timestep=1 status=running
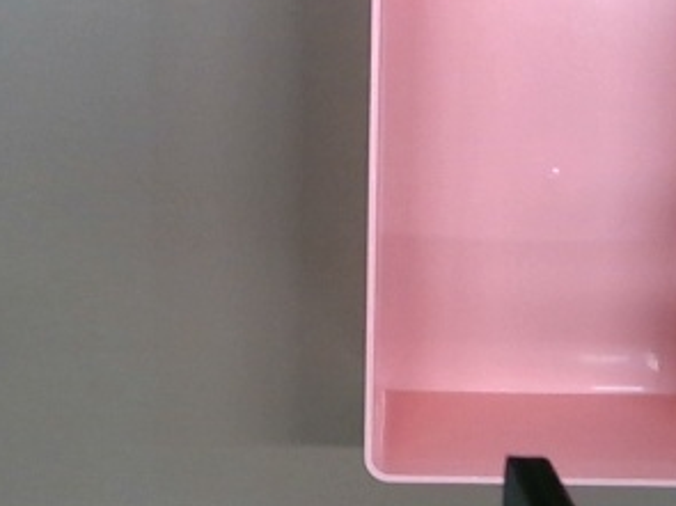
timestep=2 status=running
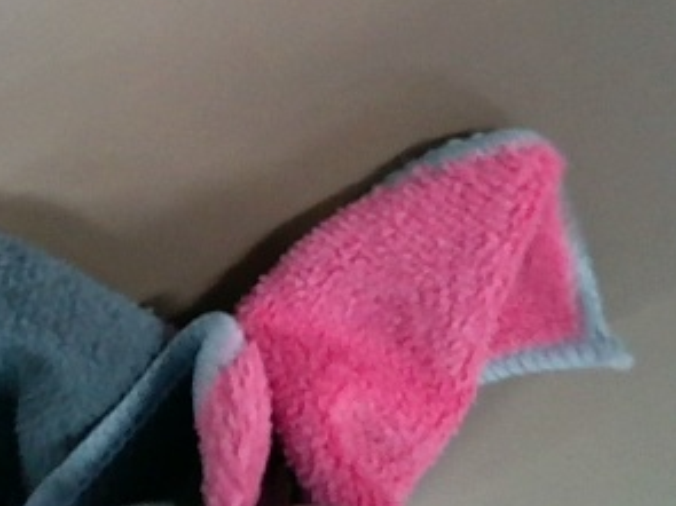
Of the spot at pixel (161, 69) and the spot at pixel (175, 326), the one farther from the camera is the spot at pixel (175, 326).
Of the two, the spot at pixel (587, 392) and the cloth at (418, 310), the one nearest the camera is the cloth at (418, 310).
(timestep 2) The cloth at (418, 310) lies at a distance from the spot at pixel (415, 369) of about 1.0 cm.
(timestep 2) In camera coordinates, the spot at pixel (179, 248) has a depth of 15.5 cm.
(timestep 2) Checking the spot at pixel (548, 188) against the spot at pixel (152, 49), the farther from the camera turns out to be the spot at pixel (548, 188).
